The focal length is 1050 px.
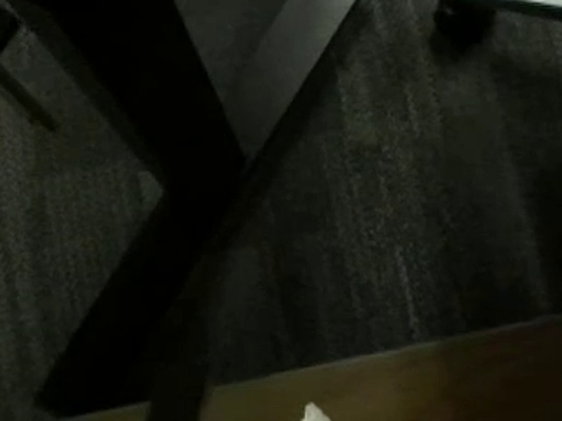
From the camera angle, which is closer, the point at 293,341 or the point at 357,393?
the point at 357,393

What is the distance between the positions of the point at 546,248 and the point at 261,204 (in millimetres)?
328

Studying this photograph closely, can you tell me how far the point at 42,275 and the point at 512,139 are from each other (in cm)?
56.7

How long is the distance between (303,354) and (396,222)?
184 millimetres

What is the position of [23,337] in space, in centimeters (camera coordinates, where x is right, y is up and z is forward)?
(-29.8, -14.8, 121.8)

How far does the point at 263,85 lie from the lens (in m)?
1.184

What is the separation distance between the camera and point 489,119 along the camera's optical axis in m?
1.215

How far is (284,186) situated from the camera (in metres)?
1.219

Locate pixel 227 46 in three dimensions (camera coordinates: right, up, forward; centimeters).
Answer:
(-6.4, 19.4, 126.0)

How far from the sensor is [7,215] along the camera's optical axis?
49.18 inches

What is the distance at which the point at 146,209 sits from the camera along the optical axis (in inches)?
48.55

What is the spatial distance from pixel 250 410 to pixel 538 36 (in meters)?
0.879

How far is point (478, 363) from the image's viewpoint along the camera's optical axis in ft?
1.503

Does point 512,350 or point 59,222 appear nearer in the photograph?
point 512,350

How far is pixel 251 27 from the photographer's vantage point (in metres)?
1.262

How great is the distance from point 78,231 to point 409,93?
0.419m

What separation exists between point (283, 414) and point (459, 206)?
30.37 inches

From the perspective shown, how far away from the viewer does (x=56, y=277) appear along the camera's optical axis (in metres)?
1.229

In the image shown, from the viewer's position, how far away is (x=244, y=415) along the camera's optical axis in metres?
0.462

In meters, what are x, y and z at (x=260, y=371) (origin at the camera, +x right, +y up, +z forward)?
(-0.024, -0.183, 1.182)

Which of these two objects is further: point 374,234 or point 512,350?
point 374,234
